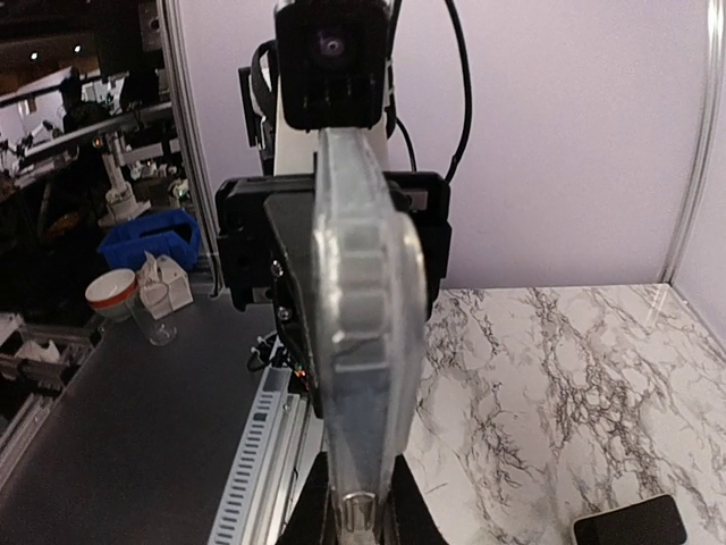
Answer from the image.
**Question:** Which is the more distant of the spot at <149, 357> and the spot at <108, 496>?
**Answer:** The spot at <149, 357>

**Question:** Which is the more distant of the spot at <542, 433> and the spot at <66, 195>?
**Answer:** The spot at <66, 195>

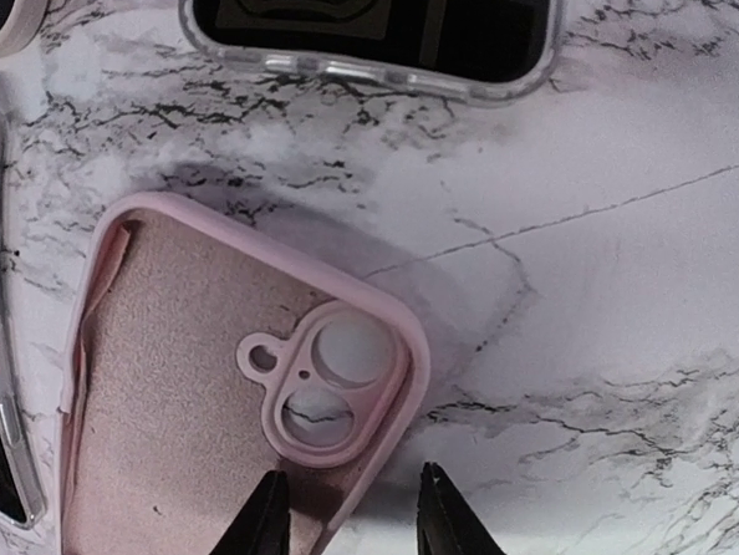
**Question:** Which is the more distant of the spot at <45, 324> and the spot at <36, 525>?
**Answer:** The spot at <36, 525>

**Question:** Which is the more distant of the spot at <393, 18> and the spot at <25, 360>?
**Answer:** The spot at <25, 360>

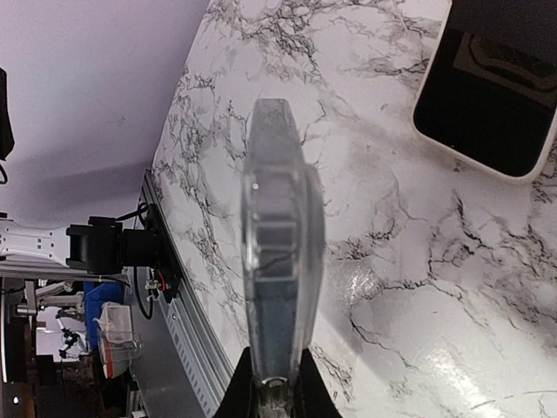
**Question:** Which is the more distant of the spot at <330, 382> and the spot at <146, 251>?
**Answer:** The spot at <146, 251>

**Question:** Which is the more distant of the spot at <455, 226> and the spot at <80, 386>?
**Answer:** The spot at <80, 386>

